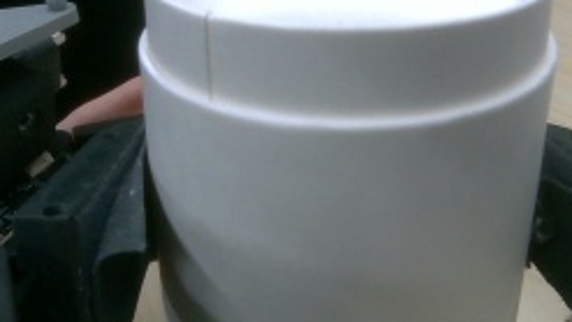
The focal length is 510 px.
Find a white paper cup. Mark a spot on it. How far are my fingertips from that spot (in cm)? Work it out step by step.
Where the fingertips would meet: at (328, 142), depth ≈ 11.2 cm
White paper cup: at (348, 47), depth ≈ 5.2 cm
Forward = object depth − fingertip depth = 5.2 − 11.2 = -6.0 cm
Right of the fingertips ≈ -0.3 cm
Down from the fingertips ≈ -1.3 cm
Straight-line distance = √(forward² + right² + down²) = √((-6.0)² + (-0.3)² + (-1.3)²) = 6.1 cm
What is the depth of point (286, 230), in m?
0.062
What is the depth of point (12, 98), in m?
0.142
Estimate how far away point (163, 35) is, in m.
0.063
